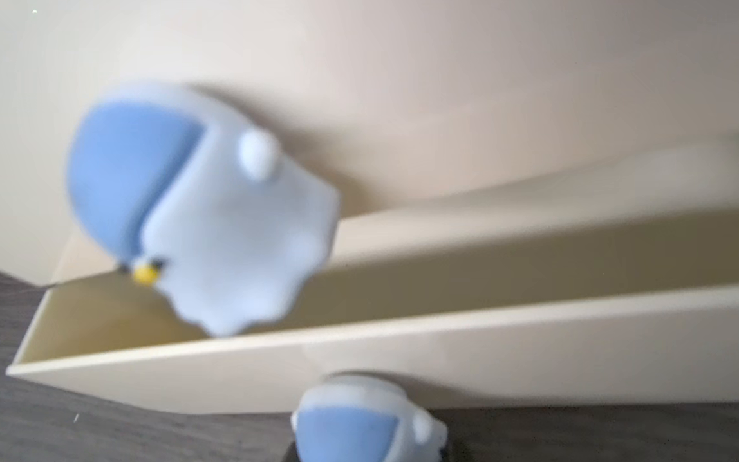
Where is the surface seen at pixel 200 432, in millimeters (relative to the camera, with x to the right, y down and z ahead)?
(-54, 61, 145)

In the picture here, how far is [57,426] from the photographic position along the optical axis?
180 millimetres

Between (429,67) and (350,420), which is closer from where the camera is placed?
(429,67)

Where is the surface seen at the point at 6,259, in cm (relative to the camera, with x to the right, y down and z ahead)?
(-8.1, 0.6, 10.0)

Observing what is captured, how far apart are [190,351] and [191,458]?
0.079 m

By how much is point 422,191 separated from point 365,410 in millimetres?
38

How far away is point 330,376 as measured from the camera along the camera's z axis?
3.43 inches

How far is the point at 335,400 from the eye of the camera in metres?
0.079

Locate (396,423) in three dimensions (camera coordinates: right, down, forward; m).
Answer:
(0.005, 0.031, 0.077)

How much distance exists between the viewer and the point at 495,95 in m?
0.051

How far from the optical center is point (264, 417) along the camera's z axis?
13.6 cm

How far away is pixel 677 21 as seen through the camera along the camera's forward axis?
1.69 inches

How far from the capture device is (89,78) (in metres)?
0.056

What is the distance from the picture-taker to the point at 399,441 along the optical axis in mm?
77

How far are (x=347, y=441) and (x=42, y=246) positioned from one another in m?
0.073

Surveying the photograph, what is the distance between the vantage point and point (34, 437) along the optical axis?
0.602 ft

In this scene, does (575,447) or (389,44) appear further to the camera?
(575,447)

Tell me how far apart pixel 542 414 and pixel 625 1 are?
0.282 feet

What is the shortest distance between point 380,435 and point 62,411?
16.9 centimetres

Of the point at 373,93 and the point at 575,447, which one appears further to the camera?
the point at 575,447
